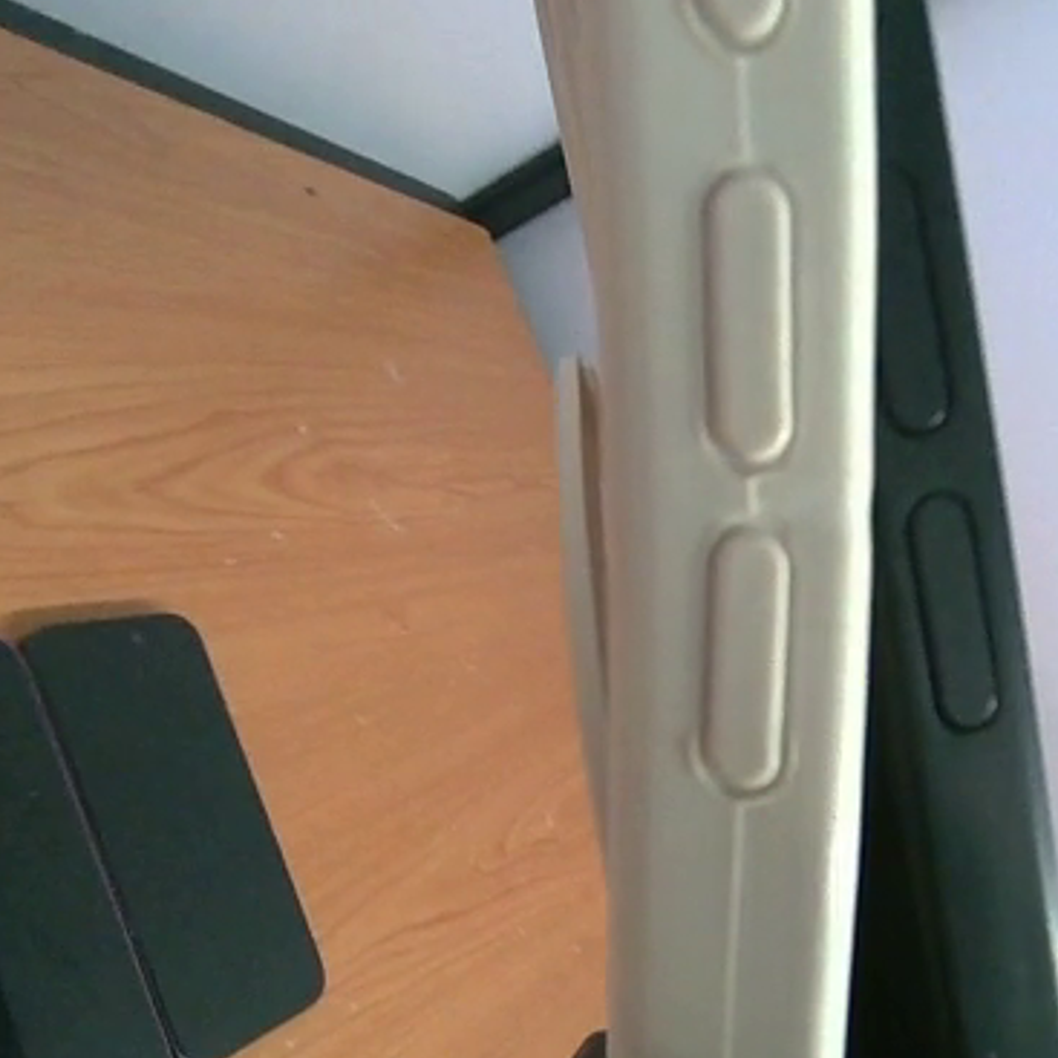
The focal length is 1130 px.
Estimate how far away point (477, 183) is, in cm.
80.9
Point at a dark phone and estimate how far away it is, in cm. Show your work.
Position in the image: (142, 725)
Endpoints: (103, 619), (258, 1035)
Size in pixels = sqrt((258 - 103)^2 + (1035 - 619)^2) = 444 px
Real size: about 14.5 cm
Distance = focal length * real size / size in pixels = 1130 * 14.5 / 444 = 36.9 cm
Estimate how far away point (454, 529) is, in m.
0.612
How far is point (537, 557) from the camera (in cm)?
69.1
